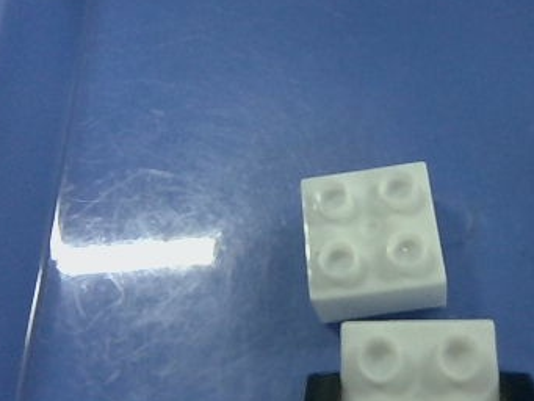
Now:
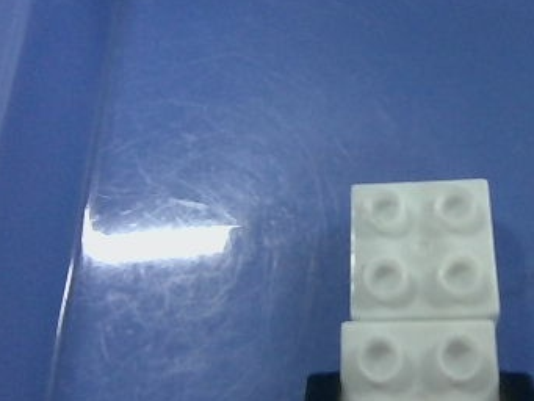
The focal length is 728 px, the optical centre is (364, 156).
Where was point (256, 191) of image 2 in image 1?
[219, 159]
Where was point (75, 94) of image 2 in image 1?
[51, 76]
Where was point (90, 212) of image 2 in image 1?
[65, 183]
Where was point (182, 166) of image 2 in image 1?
[151, 141]
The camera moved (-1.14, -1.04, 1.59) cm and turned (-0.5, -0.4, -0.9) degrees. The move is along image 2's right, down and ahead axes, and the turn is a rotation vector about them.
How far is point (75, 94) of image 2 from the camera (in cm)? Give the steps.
In image 1: (51, 76)
Lens distortion: small
Corrected for the turn = (51, 76) rotated by (0.5, 0.4, 0.9) degrees = (58, 65)
Shift in y = 65 - 94 = -29 px
Pixels from centre = 65 - 156 = -91 px
Depth = (focal length · move down - pixels from centre · move ahead) / shift = (728 · (-1.04) - (-91) · 1.59) / (-29) = (-757.12 - (-144.69)) / (-29) = -612.43 / (-29) = 21.1 cm
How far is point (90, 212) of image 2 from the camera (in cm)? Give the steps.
In image 1: (65, 183)
Lens distortion: small
Corrected for the turn = (65, 183) rotated by (0.5, 0.4, 0.9) degrees = (71, 172)
Shift in y = 172 - 212 = -40 px
Pixels from centre = 172 - 156 = 16 px
Depth = (focal length · move down - pixels from centre · move ahead) / shift = (728 · (-1.04) - 16 · 1.59) / (-40) = (-757.12 - 25.44) / (-40) = -782.56 / (-40) = 19.6 cm
